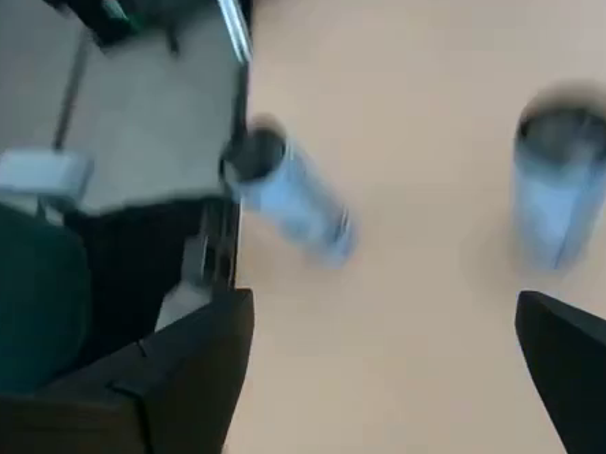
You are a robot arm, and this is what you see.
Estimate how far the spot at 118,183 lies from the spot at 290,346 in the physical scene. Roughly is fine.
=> 164 cm
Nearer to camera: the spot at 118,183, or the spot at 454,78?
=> the spot at 454,78
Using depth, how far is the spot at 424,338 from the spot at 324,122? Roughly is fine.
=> 29 cm
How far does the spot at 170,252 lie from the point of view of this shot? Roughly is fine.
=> 67 cm
